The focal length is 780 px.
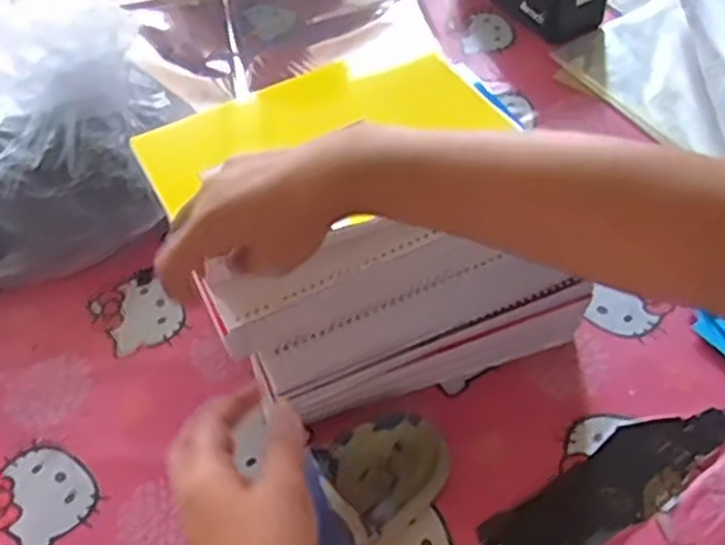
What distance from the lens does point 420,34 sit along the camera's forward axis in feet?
2.96

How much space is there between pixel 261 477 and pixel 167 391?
275 millimetres

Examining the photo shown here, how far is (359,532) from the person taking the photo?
1.636 feet

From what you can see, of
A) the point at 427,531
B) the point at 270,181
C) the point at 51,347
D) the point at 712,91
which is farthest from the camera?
the point at 712,91

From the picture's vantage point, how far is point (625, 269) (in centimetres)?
36.2

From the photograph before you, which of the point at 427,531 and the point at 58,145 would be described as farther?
the point at 58,145

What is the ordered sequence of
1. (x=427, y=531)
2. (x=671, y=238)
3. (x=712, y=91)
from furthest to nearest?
(x=712, y=91)
(x=427, y=531)
(x=671, y=238)

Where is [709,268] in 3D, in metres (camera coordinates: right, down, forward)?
(0.148, -0.002, 0.333)

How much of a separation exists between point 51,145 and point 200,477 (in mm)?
406

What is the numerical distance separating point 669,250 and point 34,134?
0.54 metres

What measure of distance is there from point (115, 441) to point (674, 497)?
40.8 cm

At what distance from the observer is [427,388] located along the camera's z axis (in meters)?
0.61

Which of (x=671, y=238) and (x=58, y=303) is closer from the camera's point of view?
(x=671, y=238)

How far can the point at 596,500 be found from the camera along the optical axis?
1.799 ft

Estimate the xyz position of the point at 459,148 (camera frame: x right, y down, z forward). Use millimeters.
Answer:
(47, -60, 376)

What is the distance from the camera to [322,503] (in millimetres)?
498

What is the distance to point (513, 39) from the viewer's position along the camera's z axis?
902 mm

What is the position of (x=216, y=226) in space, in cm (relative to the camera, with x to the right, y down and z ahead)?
(-7.9, -2.5, 42.2)

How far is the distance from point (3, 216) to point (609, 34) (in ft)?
2.23

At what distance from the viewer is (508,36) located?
2.950 ft

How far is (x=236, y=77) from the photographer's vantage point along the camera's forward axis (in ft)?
2.93

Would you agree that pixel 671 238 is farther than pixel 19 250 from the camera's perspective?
No

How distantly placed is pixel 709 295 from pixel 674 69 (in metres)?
0.61
